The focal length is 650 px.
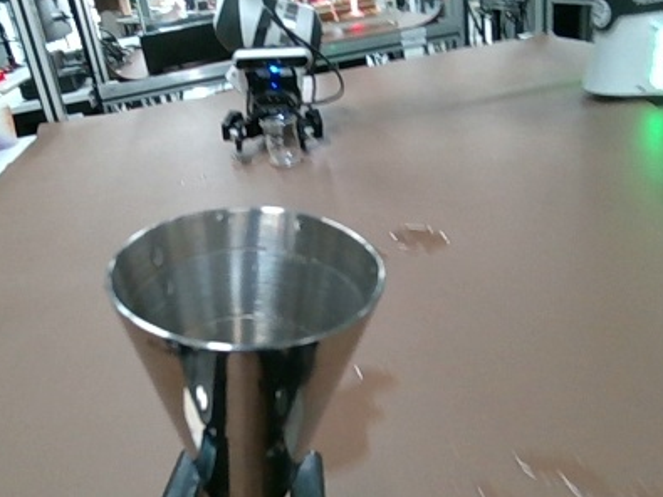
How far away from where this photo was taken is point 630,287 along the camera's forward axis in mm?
483

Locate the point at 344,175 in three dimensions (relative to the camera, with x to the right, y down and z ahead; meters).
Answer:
(0.016, -0.091, 0.821)

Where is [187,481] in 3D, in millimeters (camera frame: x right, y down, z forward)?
(-32, 52, 141)

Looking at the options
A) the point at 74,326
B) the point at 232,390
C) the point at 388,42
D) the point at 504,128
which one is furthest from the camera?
the point at 388,42

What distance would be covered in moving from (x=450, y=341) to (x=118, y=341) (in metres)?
0.259

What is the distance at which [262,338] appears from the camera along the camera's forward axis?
5.31 inches

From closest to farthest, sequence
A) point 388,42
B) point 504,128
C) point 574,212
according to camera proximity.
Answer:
point 574,212 < point 504,128 < point 388,42

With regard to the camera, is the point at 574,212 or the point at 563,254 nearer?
the point at 563,254

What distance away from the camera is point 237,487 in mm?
123

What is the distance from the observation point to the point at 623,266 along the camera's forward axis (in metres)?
0.515

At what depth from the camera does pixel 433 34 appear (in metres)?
2.171

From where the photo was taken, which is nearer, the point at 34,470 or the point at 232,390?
the point at 232,390

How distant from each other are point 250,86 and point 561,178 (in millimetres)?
458

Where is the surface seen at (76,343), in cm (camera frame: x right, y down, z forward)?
(-20.9, 7.8, 51.7)

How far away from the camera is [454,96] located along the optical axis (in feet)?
3.737

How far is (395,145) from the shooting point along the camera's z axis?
2.978ft

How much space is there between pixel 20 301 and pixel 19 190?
0.449m

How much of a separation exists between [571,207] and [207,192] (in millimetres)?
440

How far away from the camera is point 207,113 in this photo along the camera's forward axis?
1331 millimetres

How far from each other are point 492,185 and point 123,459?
0.489 meters

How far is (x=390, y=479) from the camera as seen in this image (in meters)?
0.339

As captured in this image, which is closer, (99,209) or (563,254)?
(563,254)

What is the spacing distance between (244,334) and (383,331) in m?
0.345
